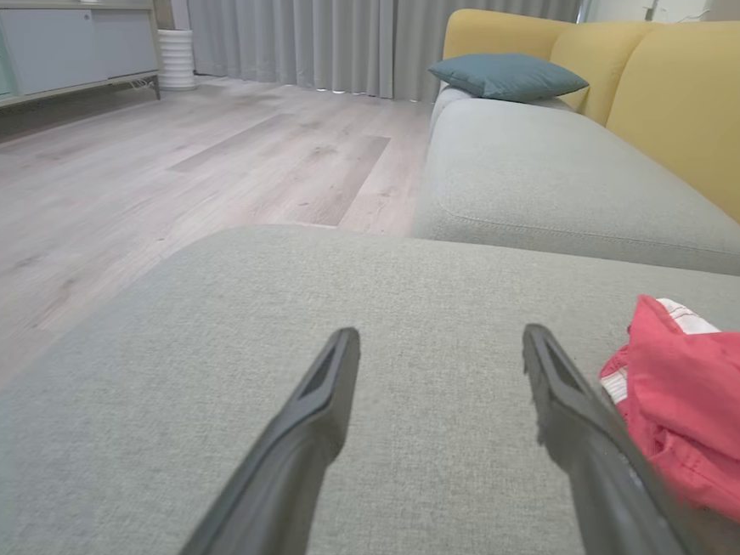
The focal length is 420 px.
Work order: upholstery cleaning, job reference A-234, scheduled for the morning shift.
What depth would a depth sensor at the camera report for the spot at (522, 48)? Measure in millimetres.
2437
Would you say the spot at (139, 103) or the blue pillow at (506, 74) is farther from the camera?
spot at (139, 103)
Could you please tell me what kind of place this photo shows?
It shows a room like a living room, with a wood-look floor and a large sofa.
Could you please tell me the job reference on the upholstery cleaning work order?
A-234
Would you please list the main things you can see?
I can see a grey and yellow sofa, a teal-blue pillow, a red and white cloth, a cabinet, a white ribbed pot, grey curtains and two gripper fingers.
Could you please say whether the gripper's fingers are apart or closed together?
Apart
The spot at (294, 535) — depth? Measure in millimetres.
63
